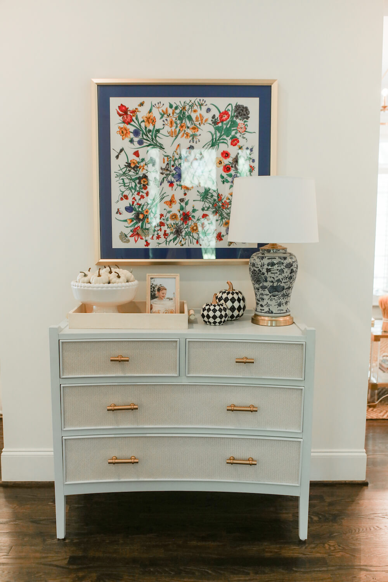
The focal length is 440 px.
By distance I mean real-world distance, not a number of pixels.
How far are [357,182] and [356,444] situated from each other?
1330 mm

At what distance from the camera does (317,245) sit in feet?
7.13

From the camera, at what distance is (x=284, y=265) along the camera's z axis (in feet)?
6.02

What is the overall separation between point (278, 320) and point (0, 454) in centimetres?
164

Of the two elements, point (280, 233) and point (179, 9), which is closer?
point (280, 233)

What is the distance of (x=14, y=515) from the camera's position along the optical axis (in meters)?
1.98

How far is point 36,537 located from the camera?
72.0 inches

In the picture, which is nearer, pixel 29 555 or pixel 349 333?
pixel 29 555

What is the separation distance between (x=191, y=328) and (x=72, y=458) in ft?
2.36

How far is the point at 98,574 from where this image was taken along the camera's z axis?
1623 mm

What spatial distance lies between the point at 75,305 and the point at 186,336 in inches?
29.2

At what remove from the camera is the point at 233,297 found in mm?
1904

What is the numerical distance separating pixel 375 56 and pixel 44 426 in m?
2.42

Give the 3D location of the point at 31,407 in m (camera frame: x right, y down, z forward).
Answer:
(-0.83, 0.60, 2.26)

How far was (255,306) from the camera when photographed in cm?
211

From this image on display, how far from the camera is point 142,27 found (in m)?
2.03

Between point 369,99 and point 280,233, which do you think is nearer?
point 280,233

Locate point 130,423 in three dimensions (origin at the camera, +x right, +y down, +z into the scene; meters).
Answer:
(-0.26, 0.54, 1.81)

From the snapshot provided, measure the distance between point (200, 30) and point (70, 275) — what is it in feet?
4.27

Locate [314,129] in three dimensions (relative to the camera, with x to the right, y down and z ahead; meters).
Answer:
(0.58, -0.77, 2.10)

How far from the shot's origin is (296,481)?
180 cm
